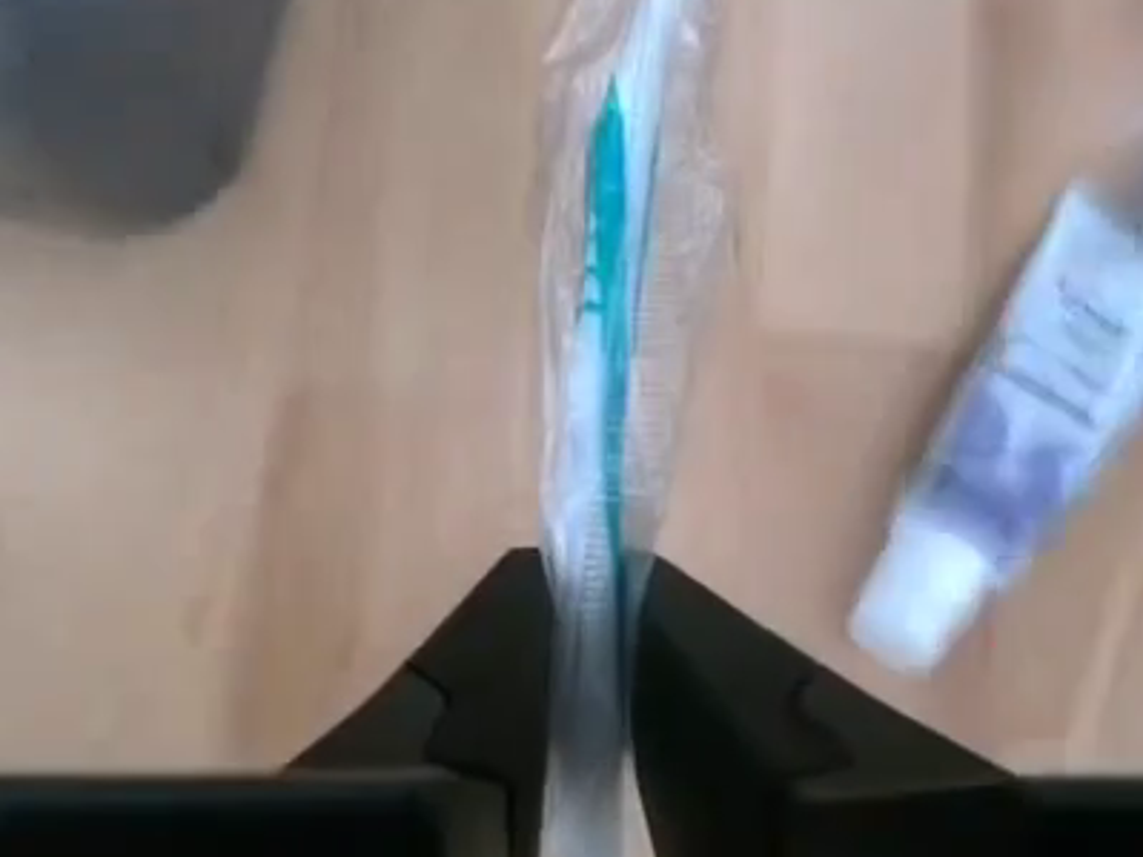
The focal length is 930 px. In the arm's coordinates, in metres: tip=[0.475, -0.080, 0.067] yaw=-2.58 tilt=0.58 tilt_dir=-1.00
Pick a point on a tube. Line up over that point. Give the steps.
Tube: pixel (1112, 313)
Going straight down, the gripper lands at: (560, 622)
Error right in the picture ≈ 0.102 m
Error up in the picture ≈ 0.055 m
Picture right, in the arm's axes = (cos(yaw), sin(yaw)) = (cos(-2.58), sin(-2.58)) = (-0.846, -0.533)
Picture up, in the arm's axes = (-sin(yaw), cos(yaw)) = (0.533, -0.846)
Move = error right × picture right + error up × picture up = 0.102 × (-0.846, -0.533) + 0.055 × (0.533, -0.846) = (-0.057, -0.101) m
New position = tip + move = (0.475, -0.080) + (-0.057, -0.101) = (0.418, -0.181) m
Length of the move = √((-0.057)² + (-0.101)²) = 0.116 m
Lined up before moving (within 0.02 m)? 0.116 ≥ 0.02, so no
